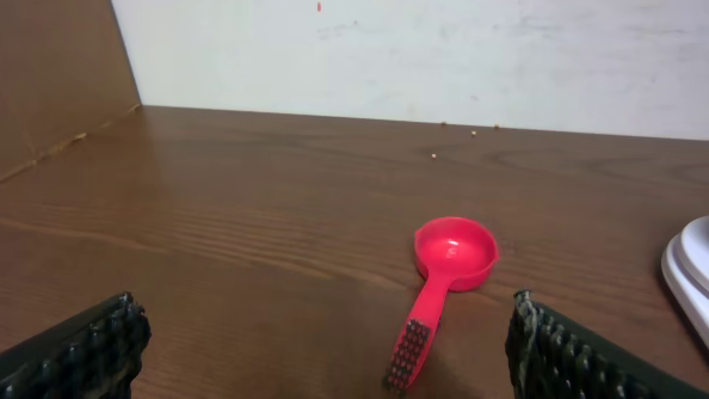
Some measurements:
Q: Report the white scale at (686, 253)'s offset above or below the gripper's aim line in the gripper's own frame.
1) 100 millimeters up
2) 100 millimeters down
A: 2)
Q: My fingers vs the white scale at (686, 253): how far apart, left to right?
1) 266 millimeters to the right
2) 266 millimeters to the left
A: 1)
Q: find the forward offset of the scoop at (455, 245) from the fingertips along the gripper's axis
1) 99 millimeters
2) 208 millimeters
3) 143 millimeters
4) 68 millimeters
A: 2)
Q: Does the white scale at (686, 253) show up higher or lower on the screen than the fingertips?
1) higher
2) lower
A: 1)
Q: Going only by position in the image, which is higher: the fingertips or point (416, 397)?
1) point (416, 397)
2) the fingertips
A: 2)
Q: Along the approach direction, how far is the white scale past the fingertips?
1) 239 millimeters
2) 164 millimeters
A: 2)
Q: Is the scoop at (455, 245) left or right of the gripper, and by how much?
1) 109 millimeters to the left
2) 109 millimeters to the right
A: 2)
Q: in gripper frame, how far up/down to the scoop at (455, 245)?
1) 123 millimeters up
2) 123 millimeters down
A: 2)
